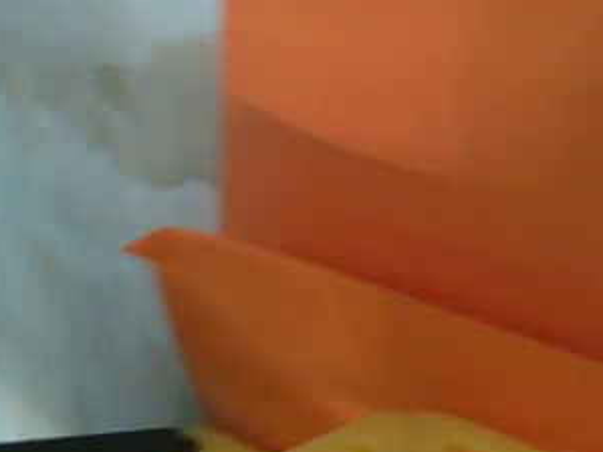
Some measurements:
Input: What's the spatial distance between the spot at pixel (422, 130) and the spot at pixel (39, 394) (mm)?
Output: They're about 127mm apart.
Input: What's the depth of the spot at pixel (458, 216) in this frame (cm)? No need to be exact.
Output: It's 10cm away.
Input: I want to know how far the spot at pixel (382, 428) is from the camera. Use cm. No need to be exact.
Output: Close to 9cm.
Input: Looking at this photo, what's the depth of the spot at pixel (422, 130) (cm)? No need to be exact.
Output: The camera is 10cm from the spot at pixel (422, 130).
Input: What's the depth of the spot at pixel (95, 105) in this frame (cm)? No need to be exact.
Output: Estimated at 15cm.
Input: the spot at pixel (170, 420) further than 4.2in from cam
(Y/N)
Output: Y
